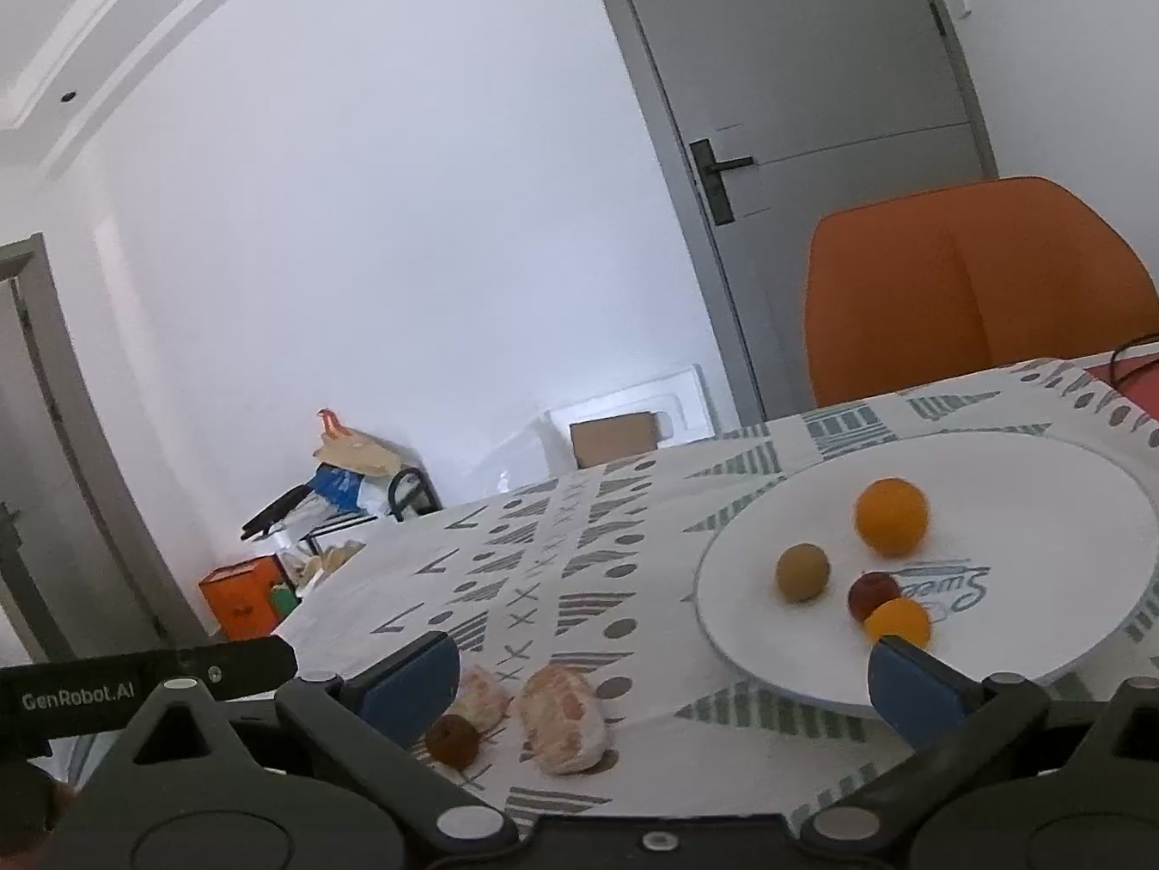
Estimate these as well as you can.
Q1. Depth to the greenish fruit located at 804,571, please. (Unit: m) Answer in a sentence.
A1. The greenish fruit located at 804,571 is at a depth of 0.291 meters.

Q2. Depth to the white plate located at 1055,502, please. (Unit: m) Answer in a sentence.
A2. The white plate located at 1055,502 is at a depth of 0.268 meters.

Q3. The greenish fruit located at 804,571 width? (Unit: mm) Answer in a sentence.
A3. The greenish fruit located at 804,571 has a width of 26 millimeters.

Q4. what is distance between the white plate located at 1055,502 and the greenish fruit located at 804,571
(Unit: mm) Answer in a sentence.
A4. Going straight from the white plate located at 1055,502 to the greenish fruit located at 804,571 covers 130 millimeters.

